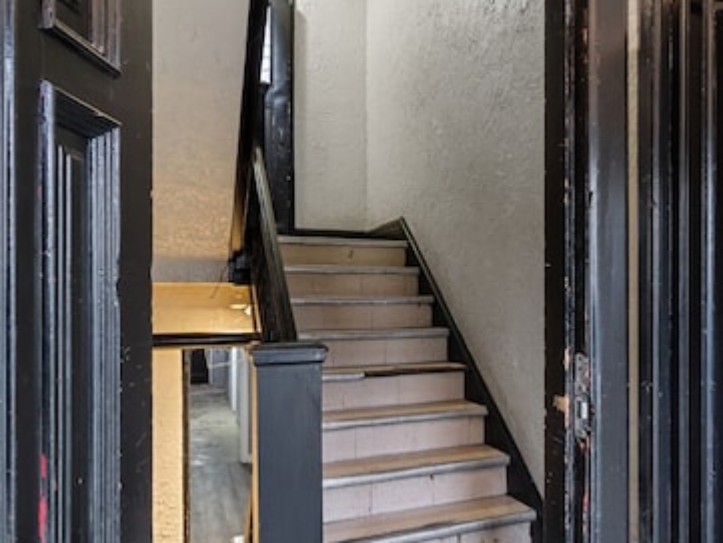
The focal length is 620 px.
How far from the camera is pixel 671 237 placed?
3.92ft

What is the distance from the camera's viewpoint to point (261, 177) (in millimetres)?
3006

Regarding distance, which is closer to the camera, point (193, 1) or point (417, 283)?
point (193, 1)

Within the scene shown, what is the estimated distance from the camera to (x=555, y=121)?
114 centimetres

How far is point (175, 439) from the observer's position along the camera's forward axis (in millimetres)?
3509

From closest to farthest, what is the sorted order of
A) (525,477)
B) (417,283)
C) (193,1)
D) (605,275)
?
1. (605,275)
2. (525,477)
3. (193,1)
4. (417,283)

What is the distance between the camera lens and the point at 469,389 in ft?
8.83

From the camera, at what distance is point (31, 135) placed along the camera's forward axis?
2.00 feet

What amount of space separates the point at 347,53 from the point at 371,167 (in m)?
0.82

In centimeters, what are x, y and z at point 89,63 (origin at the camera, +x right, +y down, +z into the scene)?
(-27, -21, 70)

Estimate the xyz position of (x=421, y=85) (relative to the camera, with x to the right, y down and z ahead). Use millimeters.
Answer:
(351, -1019, 3451)

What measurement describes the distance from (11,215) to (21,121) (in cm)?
8

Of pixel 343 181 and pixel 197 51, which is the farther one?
pixel 343 181

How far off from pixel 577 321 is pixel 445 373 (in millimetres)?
1717

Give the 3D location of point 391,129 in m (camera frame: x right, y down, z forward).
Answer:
(0.22, -0.90, 4.01)

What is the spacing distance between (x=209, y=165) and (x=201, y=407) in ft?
9.00

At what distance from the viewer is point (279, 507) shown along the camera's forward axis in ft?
6.16

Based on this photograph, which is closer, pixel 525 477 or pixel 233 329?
pixel 525 477

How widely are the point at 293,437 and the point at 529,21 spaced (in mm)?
1687

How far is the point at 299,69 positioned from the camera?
4.42 metres

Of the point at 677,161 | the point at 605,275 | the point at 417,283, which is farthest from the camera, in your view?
the point at 417,283

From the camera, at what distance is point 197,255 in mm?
3694

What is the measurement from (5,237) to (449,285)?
260 centimetres
